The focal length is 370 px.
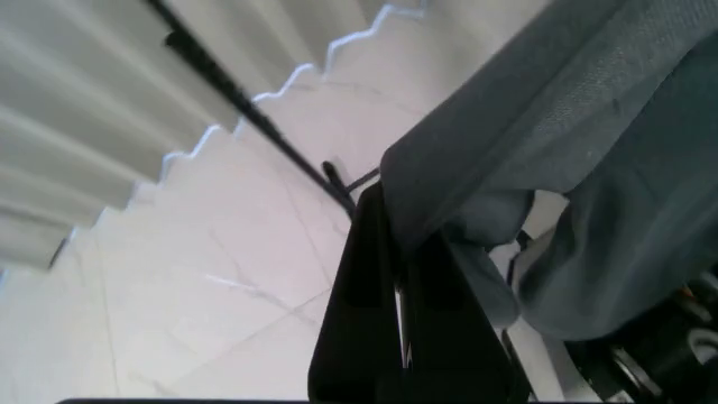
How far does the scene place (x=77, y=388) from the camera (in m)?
1.20

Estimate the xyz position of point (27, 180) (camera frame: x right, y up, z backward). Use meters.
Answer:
(-1.068, 0.080, -1.159)

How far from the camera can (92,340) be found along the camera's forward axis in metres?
1.25

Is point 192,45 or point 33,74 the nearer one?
point 192,45

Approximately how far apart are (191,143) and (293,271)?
69.2cm

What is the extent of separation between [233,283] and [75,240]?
0.78 m

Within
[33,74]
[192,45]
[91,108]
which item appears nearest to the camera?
[192,45]

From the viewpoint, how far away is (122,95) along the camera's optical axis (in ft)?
3.72

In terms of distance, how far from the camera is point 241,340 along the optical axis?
43.02 inches

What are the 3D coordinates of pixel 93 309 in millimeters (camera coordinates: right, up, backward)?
(-954, -379, -1299)

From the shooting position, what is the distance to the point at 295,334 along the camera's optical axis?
3.445 feet

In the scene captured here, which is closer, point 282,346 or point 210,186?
point 282,346

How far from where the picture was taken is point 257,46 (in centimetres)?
123.4

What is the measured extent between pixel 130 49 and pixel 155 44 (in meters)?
0.07

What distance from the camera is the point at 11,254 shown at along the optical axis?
1.32m

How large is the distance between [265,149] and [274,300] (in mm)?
544

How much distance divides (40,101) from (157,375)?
0.89 meters

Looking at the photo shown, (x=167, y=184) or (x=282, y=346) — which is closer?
(x=282, y=346)

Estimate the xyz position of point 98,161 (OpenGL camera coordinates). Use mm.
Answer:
(-893, 151, -1238)

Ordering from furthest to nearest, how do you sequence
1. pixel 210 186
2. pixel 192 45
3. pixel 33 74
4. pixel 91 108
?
1. pixel 210 186
2. pixel 91 108
3. pixel 33 74
4. pixel 192 45

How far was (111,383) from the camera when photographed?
1.17 metres

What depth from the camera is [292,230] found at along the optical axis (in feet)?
3.86

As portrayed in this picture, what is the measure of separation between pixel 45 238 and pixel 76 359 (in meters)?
0.49
